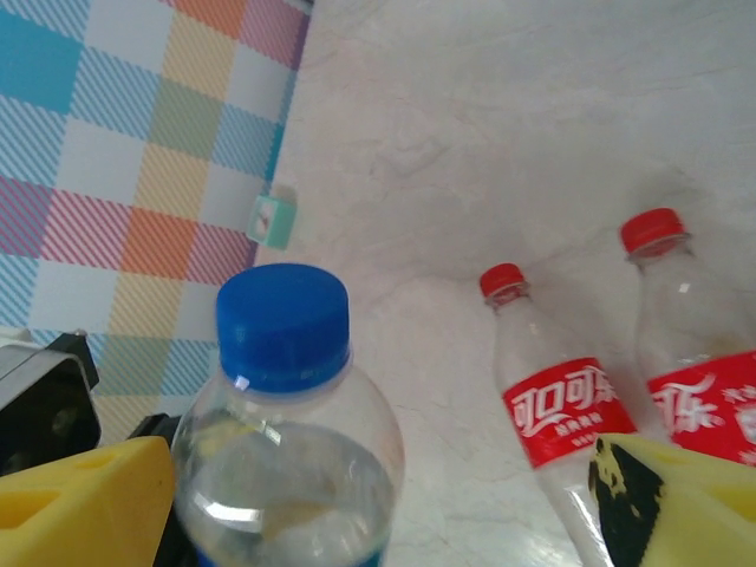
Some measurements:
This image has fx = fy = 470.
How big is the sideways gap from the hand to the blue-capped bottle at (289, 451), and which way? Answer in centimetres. Roughly 2.1 centimetres left.
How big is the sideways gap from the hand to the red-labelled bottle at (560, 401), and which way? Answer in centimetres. Roughly 9.9 centimetres right.
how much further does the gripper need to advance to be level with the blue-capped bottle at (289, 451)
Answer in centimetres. The blue-capped bottle at (289, 451): 1.1 centimetres.
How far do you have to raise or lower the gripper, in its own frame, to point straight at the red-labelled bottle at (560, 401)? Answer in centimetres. Move the gripper 9.3 centimetres down.
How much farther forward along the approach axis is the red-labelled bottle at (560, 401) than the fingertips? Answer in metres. The red-labelled bottle at (560, 401) is 0.127 metres ahead.
